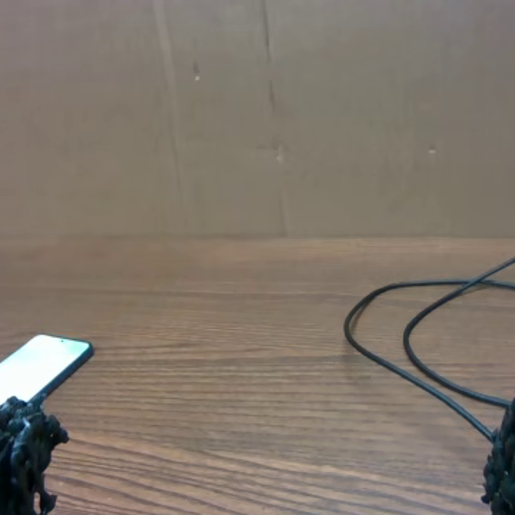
Operator check: the phone left or right of TCP?
[1] left [2] right
1
What is the remaining forward travel for the fingers to reach the phone?
[1] 89.3 centimeters [2] 165.8 centimeters [3] 48.1 centimeters [4] 25.9 centimeters
4
